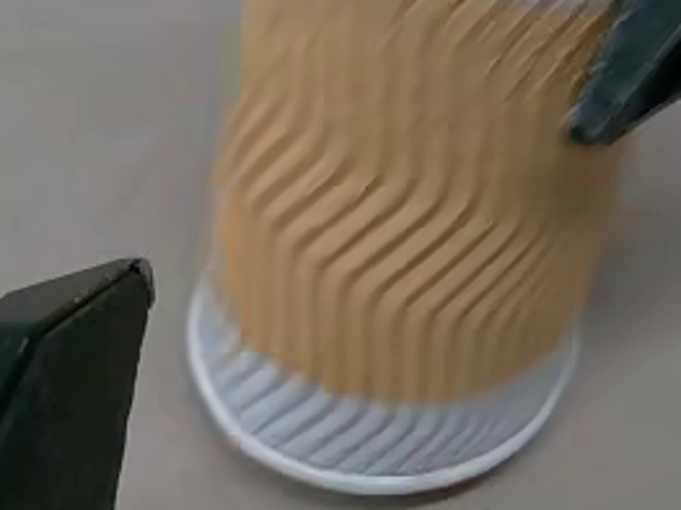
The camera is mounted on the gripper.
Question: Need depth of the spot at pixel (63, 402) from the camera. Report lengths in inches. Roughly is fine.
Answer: About 3 in

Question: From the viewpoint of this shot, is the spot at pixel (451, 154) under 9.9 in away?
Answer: Yes

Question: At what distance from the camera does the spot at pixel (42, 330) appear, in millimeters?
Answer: About 79 mm

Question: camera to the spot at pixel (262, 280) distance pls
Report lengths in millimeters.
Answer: About 162 mm

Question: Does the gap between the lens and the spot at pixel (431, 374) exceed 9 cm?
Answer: Yes

